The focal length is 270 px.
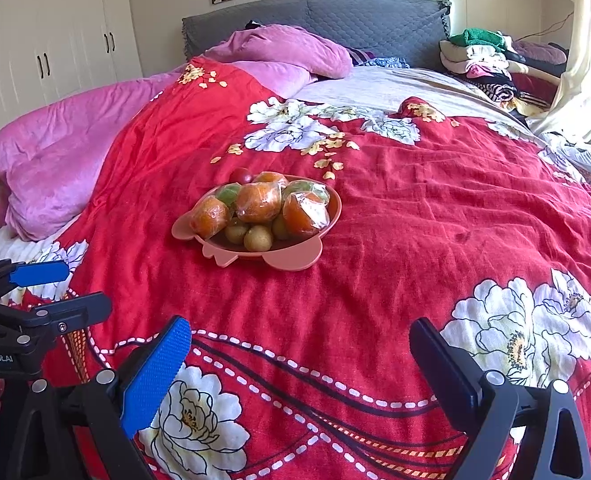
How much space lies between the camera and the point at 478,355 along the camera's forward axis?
0.434 ft

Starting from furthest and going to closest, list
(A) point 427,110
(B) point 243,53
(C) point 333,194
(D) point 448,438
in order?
(B) point 243,53 → (A) point 427,110 → (C) point 333,194 → (D) point 448,438

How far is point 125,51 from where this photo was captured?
5.906 ft

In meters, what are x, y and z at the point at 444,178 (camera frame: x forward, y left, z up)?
(0.296, -0.183, 0.078)

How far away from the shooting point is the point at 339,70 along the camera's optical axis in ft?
3.213

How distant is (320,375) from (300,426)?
0.116 feet

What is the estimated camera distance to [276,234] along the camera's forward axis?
0.243 meters

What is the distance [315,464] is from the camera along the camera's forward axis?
4.41 inches

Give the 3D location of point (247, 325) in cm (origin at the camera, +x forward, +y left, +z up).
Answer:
(18.8, 3.5, -6.1)

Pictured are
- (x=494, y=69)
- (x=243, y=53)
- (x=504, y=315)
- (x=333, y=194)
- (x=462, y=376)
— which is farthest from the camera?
(x=494, y=69)

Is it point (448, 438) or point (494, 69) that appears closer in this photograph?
point (448, 438)

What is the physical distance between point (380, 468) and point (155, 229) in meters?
0.304

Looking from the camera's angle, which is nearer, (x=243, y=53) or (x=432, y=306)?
(x=432, y=306)

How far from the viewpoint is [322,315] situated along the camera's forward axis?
7.38 inches

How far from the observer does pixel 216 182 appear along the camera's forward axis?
0.333 meters

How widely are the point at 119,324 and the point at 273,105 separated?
1.816ft

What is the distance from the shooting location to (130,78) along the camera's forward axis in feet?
6.651

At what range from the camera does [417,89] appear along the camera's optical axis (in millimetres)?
821

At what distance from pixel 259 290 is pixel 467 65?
5.775 feet

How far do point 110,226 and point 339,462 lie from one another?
340 millimetres

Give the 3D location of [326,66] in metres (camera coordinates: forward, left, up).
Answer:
(0.920, -0.119, 0.692)

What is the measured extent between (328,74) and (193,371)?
114.4cm

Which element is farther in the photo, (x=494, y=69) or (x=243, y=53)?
(x=494, y=69)
